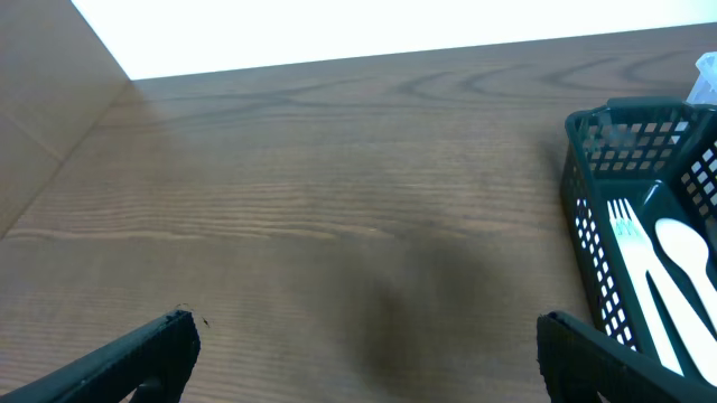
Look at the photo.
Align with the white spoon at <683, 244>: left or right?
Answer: right
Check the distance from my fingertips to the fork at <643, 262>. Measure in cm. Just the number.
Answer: 33.2
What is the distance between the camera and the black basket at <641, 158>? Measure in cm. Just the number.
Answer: 35.0
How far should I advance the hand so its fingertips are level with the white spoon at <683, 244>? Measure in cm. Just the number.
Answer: 19.9
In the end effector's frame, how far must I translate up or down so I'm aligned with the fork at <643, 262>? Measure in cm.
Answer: down: 11.4
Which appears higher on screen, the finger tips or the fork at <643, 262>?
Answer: the fork at <643, 262>
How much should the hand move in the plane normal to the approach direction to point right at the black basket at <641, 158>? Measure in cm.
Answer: right: 27.2, then down: 4.4
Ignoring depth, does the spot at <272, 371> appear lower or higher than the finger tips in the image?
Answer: lower
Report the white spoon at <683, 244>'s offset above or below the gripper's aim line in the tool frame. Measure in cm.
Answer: down: 10.2
